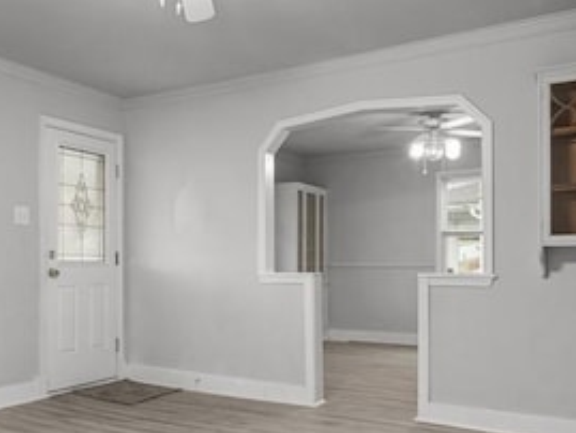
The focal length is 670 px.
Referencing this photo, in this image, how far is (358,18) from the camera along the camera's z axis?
421cm

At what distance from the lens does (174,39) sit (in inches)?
173

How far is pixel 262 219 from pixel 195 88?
48.6 inches

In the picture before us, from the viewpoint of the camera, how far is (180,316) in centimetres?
550

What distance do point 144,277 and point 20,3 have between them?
2658mm

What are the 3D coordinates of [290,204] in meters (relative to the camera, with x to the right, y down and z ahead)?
(-0.02, -0.12, 8.27)

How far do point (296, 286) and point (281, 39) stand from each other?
177cm

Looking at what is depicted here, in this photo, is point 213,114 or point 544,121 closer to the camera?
point 544,121

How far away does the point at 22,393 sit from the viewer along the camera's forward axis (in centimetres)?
460

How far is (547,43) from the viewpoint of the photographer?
14.4 feet

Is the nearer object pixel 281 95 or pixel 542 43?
pixel 542 43

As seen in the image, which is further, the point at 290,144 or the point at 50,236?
the point at 290,144

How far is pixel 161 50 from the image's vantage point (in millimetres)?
4580

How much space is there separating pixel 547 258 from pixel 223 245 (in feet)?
7.57

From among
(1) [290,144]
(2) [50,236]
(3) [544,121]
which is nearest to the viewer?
(3) [544,121]

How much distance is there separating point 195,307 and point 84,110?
1.86 meters

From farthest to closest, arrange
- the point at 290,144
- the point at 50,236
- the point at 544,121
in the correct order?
1. the point at 290,144
2. the point at 50,236
3. the point at 544,121

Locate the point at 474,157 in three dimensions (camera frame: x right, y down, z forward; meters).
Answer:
(2.15, -0.67, 8.61)

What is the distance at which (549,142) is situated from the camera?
4194 mm

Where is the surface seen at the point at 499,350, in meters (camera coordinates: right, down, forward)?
(1.29, 0.85, 4.39)

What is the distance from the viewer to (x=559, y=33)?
14.3 feet

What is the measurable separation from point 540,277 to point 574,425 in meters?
0.88

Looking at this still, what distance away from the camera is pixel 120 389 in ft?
17.1
